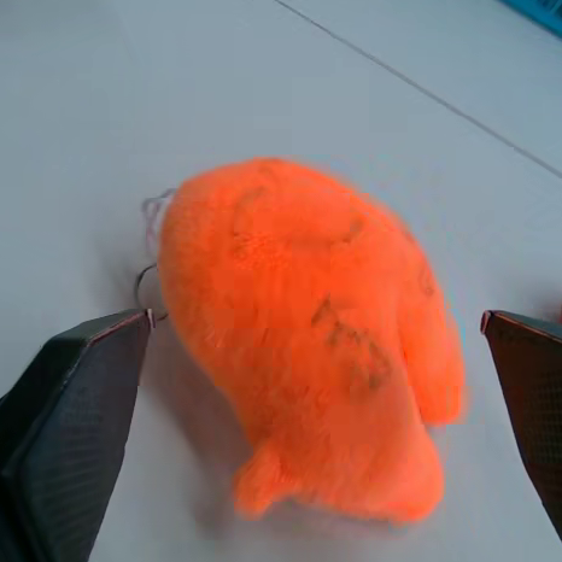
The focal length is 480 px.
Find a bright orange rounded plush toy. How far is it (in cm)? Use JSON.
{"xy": [316, 375], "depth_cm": 10.6}
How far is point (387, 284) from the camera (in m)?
0.121
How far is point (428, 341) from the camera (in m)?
0.139
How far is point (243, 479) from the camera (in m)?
0.111
